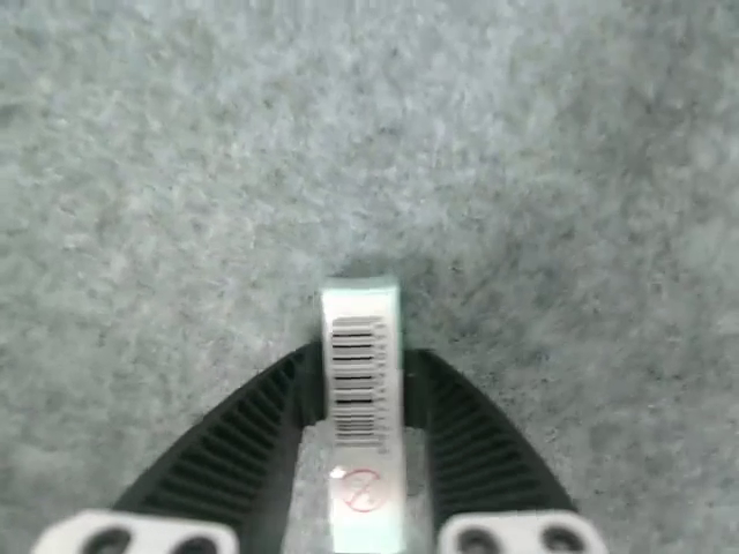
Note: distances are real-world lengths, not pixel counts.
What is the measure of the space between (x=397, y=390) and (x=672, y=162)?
0.268 feet

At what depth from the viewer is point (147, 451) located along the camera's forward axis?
0.125 metres

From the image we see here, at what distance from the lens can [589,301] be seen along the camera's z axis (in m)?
0.124

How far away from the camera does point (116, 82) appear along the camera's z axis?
11.3cm

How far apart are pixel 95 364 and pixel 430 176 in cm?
8.9

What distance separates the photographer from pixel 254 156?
116 millimetres

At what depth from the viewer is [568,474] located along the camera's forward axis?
129 mm

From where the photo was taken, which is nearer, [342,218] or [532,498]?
[532,498]

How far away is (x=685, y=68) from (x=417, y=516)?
0.399 feet

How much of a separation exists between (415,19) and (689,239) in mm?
81

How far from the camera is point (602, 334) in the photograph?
0.125 metres

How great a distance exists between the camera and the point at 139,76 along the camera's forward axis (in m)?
0.113

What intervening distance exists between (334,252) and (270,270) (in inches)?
0.60

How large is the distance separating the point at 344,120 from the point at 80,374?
0.277 feet

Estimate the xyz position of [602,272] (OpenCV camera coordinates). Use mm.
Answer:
(52, -1, 123)

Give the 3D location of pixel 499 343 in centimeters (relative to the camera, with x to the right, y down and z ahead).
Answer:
(2.8, 1.6, 12.4)

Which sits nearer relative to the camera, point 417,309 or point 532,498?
point 532,498

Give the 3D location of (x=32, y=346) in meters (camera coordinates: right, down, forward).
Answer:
(-0.080, 0.016, 0.120)

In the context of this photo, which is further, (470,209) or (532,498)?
(470,209)

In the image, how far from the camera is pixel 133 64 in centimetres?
11.2

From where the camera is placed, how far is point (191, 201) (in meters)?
0.117
